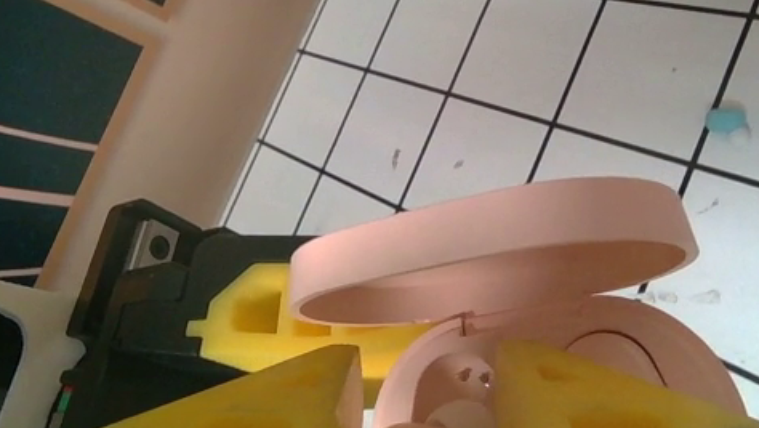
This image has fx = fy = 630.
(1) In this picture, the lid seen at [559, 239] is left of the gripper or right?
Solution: I'm going with right.
